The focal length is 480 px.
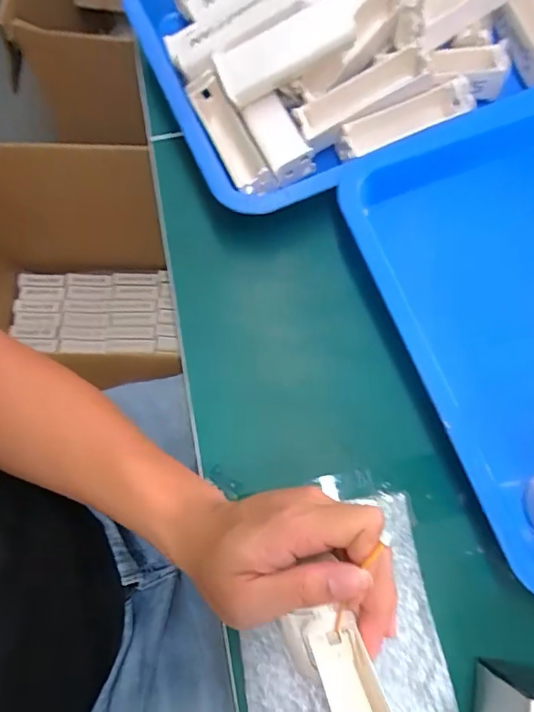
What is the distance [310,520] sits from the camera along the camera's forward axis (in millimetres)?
229

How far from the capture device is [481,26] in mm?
406

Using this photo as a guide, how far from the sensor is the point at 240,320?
0.384m

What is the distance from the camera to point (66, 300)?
43.67 inches

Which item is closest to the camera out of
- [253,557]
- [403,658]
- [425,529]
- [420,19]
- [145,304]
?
[253,557]

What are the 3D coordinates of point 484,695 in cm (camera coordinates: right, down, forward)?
(13.6, 21.3, 26.8)

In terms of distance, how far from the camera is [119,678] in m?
0.391

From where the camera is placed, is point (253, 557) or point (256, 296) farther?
point (256, 296)

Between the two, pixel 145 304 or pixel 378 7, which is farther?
pixel 145 304

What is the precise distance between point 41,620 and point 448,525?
346 millimetres

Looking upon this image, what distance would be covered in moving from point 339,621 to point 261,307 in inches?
9.06

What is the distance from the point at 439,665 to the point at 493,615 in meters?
0.051

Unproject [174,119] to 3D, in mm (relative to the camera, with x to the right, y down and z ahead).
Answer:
(-74, -186, 428)

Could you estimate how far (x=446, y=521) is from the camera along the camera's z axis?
31.1 cm

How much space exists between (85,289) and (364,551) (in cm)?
102.8

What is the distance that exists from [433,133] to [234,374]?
0.231m

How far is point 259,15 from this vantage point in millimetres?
389

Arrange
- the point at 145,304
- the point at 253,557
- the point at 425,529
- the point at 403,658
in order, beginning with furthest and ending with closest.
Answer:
the point at 145,304
the point at 425,529
the point at 403,658
the point at 253,557

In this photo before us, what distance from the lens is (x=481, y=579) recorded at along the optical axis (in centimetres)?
29.8

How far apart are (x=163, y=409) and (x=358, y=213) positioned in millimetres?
276

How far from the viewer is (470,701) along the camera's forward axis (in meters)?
0.270

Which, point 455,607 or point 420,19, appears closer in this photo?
point 455,607

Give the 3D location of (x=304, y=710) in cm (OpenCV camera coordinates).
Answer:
(2.4, 21.8, 26.5)
